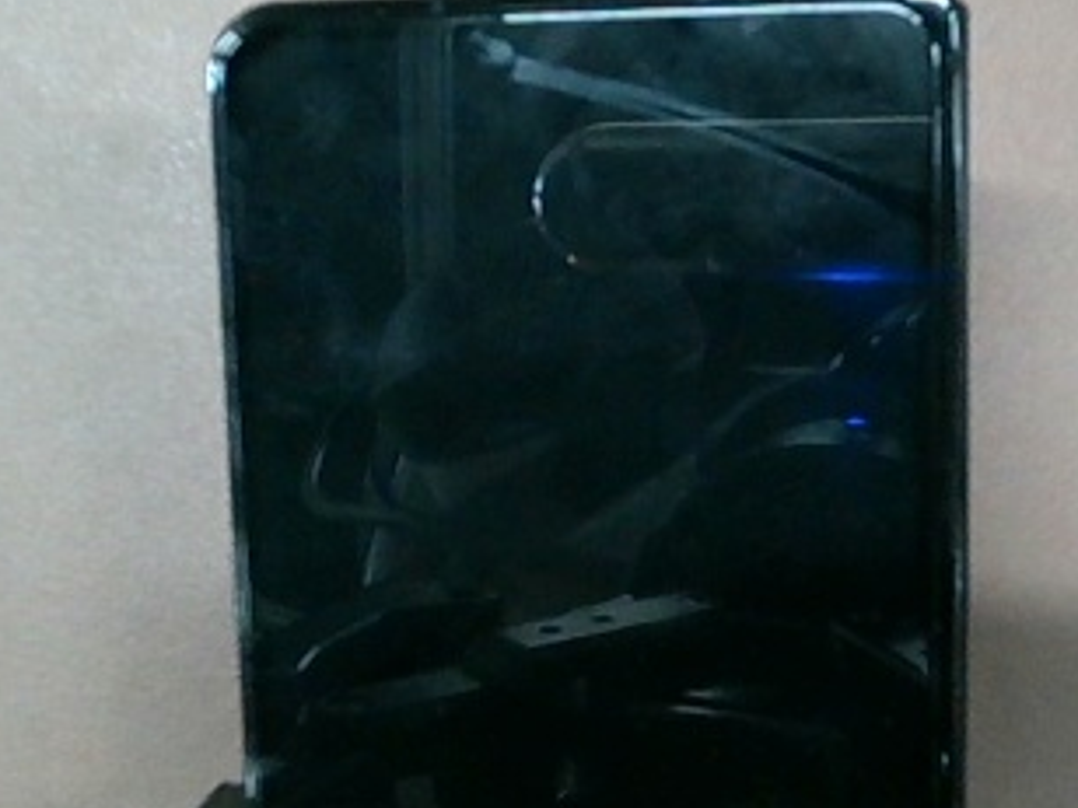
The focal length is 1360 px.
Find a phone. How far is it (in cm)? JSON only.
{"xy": [593, 271], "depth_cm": 12.3}
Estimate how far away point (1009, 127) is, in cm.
17.8
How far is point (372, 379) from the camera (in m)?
0.12
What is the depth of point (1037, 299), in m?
0.18
